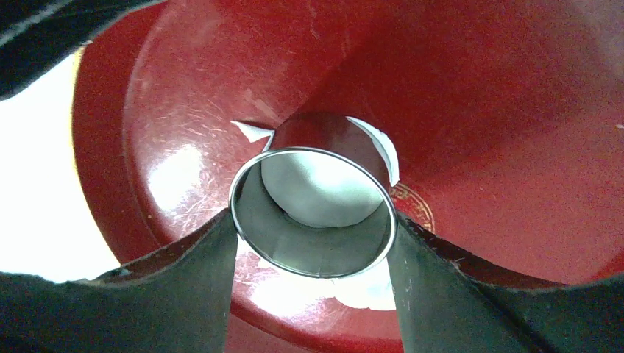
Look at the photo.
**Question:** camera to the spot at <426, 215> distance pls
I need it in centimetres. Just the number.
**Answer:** 15.9

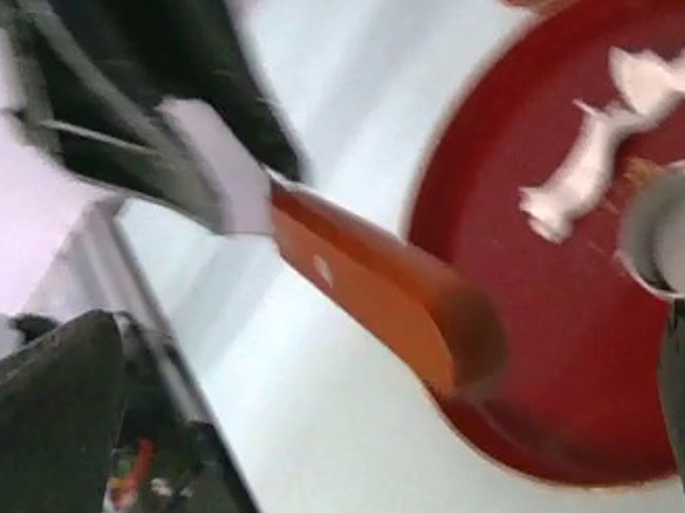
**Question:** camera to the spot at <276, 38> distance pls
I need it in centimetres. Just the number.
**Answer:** 84.5

